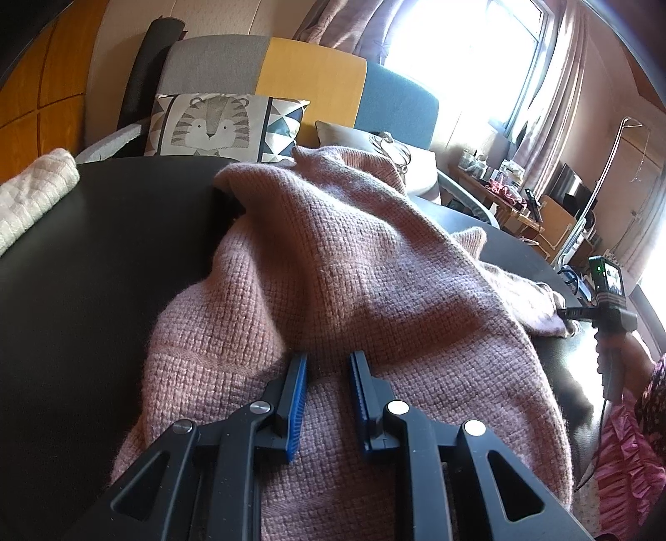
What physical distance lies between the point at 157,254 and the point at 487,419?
258 mm

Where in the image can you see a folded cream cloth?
(35,192)

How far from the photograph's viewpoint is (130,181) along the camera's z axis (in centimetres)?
25.9

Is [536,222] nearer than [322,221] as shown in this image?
No

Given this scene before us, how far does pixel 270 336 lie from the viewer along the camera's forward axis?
0.113m

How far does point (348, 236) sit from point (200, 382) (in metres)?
0.107

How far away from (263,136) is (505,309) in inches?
30.36

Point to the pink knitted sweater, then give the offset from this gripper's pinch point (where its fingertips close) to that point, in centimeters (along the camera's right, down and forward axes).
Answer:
(354, 271), offset (1.4, -4.5, 0.3)

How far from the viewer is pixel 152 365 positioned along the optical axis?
3.41 inches

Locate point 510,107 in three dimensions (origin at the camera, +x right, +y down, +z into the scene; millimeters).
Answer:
(1214, -1222, 1033)

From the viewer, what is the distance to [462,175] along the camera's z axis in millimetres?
1162

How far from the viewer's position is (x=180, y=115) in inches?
21.57

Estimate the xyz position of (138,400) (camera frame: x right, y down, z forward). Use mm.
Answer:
(-108, 63, 108)

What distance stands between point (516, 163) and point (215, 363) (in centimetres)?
176.5

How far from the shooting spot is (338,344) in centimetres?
12.0

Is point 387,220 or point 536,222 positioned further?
point 536,222

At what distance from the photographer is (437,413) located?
0.092 metres

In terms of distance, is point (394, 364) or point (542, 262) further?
point (542, 262)

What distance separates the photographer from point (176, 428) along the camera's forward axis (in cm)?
6.5
